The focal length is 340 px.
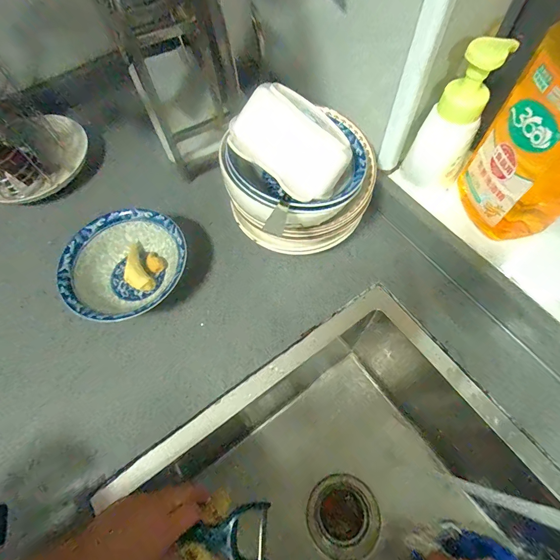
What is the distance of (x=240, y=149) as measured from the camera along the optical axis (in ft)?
1.097

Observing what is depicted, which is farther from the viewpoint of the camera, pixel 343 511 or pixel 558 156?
pixel 343 511

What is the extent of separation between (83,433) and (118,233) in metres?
0.248

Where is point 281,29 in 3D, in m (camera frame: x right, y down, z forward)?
(0.002, -0.336, 0.451)

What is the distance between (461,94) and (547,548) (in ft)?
1.808

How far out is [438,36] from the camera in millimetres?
312

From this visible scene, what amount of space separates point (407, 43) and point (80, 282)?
1.486 ft

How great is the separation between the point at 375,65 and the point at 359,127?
0.071 meters

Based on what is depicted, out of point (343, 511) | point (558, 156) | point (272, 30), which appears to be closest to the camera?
point (558, 156)

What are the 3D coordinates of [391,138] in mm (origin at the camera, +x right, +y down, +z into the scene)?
(136, -173, 412)

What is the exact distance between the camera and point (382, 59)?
1.203 feet

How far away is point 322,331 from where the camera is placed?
416 millimetres

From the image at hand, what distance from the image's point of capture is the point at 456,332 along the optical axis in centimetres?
41.2

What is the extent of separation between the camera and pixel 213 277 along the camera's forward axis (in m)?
0.454

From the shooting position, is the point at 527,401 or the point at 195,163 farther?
the point at 195,163

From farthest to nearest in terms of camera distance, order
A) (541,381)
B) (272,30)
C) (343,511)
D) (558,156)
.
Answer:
(343,511) > (272,30) > (541,381) > (558,156)

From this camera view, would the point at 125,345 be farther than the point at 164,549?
Yes

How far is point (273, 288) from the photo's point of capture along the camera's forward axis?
17.64 inches

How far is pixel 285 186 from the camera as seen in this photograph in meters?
0.330

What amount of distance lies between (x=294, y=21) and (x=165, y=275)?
37.2 centimetres

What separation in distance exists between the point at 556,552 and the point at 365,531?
233mm

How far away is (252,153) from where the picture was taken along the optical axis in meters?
0.336

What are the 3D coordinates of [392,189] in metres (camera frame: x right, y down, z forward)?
(0.151, -0.121, 0.450)
